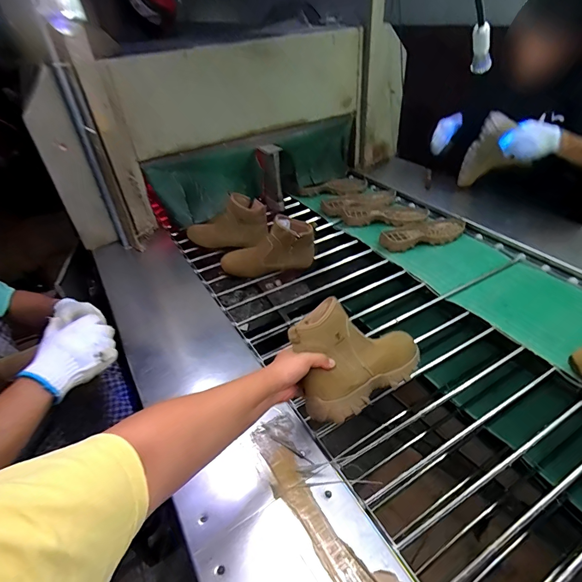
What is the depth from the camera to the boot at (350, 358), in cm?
68.1
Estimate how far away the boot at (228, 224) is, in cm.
117.9
